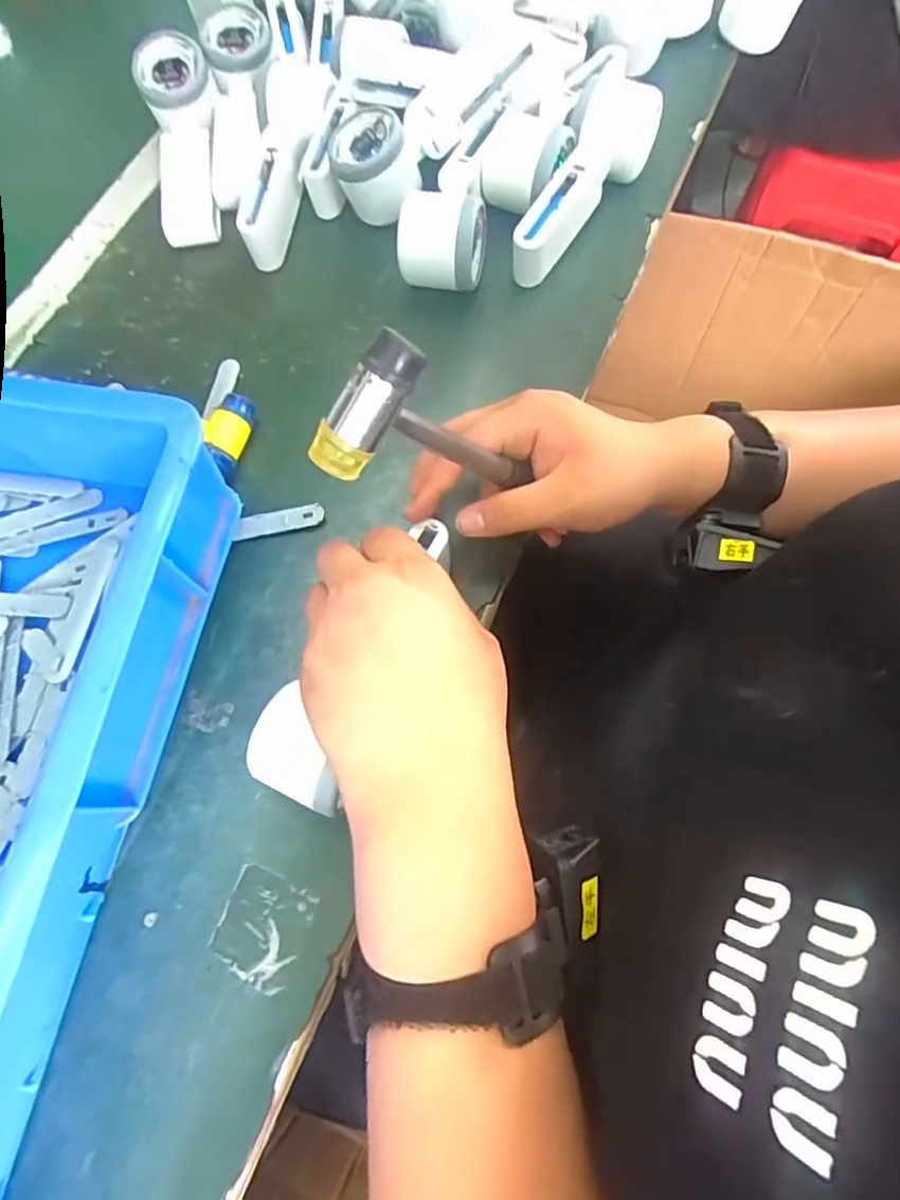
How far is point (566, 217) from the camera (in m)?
0.419
